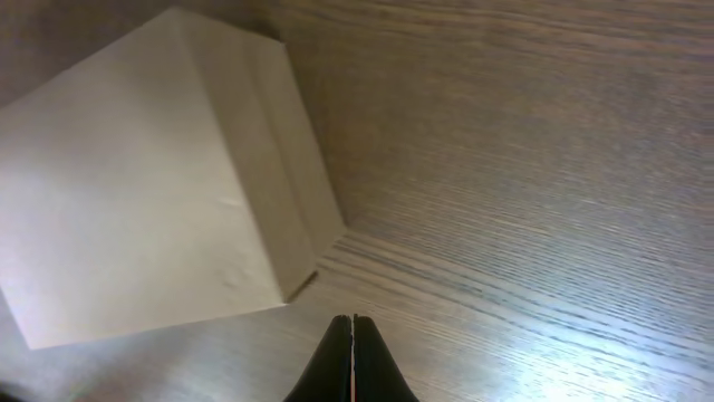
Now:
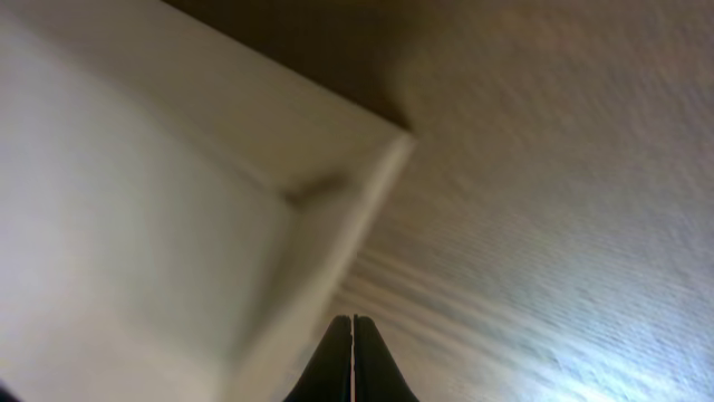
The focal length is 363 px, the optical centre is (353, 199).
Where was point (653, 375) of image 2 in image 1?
[539, 299]
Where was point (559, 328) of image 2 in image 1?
[483, 276]
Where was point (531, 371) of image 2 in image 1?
[470, 308]
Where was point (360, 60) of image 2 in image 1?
[348, 113]
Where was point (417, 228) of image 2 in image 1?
[390, 218]
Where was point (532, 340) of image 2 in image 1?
[468, 286]
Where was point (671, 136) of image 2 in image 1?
[528, 153]
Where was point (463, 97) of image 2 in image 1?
[413, 134]
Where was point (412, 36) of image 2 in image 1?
[380, 98]
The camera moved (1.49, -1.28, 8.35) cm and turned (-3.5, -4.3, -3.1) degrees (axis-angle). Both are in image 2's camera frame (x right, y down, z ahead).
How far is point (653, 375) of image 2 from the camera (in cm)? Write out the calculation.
Same point in image 1: (539, 299)
Lens distortion: small
With the camera's turn undone = (539, 299) rotated by (3.5, 4.3, 3.1) degrees = (566, 290)
Shift in x = 566 - 653 = -87 px
Pixels from centre = 566 - 353 = 213 px
Depth = (focal length × move right - pixels from centre × move ahead) / shift = (363 × 1.49 - 213 × 8.35) / (-87) = (540.87 - 1778.55) / (-87) = -1237.68 / (-87) = 14.2 cm
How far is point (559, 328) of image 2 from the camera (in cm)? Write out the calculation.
Same point in image 1: (483, 276)
Lens distortion: small
With the camera's turn undone = (483, 276) rotated by (3.5, 4.3, 3.1) degrees = (509, 263)
Shift in y = 263 - 328 = -65 px
Pixels from centre = 263 - 199 = 64 px
Depth = (focal length × move down - pixels from centre × move ahead) / shift = (363 × (-1.28) - 64 × 8.35) / (-65) = (-464.64 - 534.4) / (-65) = -999.04 / (-65) = 15.4 cm
